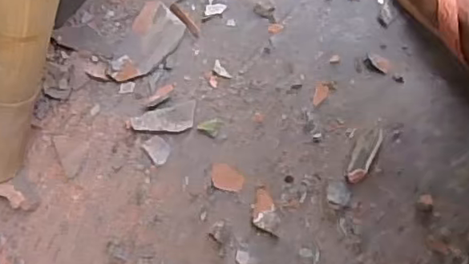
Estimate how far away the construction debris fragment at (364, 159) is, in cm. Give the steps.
Edge pixels: (373, 128), (354, 184)
True size ≈ 5.3 cm
Size in pixels = √((373 − 354)² + (184 − 128)²) = 59 px
Focal length ≈ 580 px
Distance = focal length × true size ÷ size in pixels = 580 × 5.3 ÷ 59 = 52.1 cm
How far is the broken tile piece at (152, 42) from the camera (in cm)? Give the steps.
Edge pixels: (168, 6), (116, 81)
True size ≈ 8.7 cm
Size in pixels = √((168 − 116)² + (81 − 6)²) = 91 px
Distance = focal length × true size ÷ size in pixels = 580 × 8.7 ÷ 91 = 55.5 cm
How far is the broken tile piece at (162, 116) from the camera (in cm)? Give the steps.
Edge pixels: (129, 120), (194, 119)
True size ≈ 6.0 cm
Size in pixels = √((194 − 129)² + (120 − 119)²) = 65 px
Distance = focal length × true size ÷ size in pixels = 580 × 6.0 ÷ 65 = 53.5 cm
